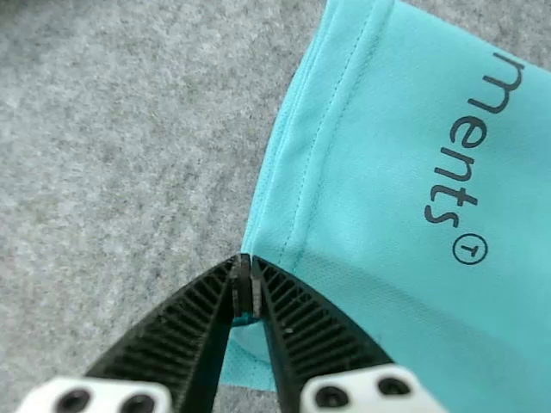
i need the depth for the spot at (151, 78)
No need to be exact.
15 cm

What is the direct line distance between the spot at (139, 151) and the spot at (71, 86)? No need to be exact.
4 cm

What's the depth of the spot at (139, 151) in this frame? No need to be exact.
15 cm

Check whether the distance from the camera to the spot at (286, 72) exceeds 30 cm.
No

